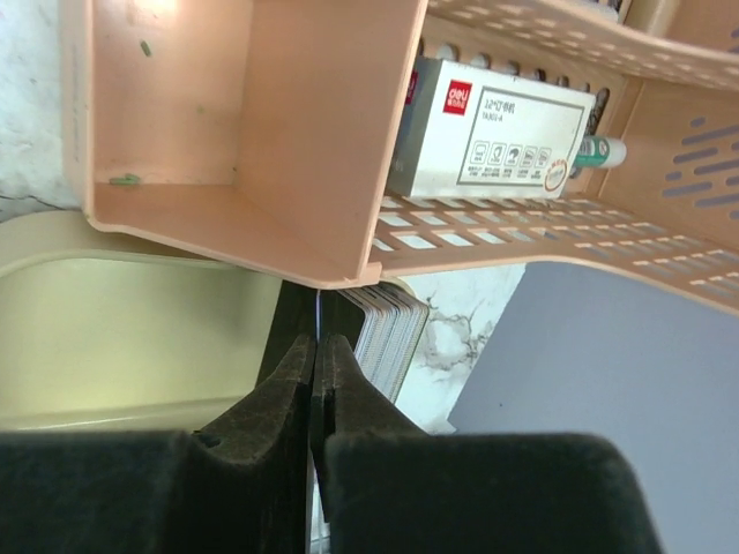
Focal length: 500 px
- Determine whether the rack located at 233,139 is positioned farther from the camera than the spot at pixel 560,337.
- nope
- I wonder if the spot at pixel 681,418 is further away from the camera than the spot at pixel 434,114.
- yep
- Camera distance of the spot at pixel 181,423, in centimetres? Round it. Don't use digits.
- twenty-three centimetres
- From this vantage point, how far off is the spot at pixel 5,24, in centimetres? Round it. Don't use digits.
- fourteen centimetres
- what is distance of the spot at pixel 487,179 to the camera
[centimetres] Round it. Don't use digits.
- twenty-three centimetres
- What's the camera's distance to the spot at pixel 557,208, in centimetres? Round it. Don't use digits.
- twenty-nine centimetres
- What's the distance between the spot at pixel 5,24 and the rack located at 233,139, in centimetres? Round it. Don't use digits.
- eight centimetres
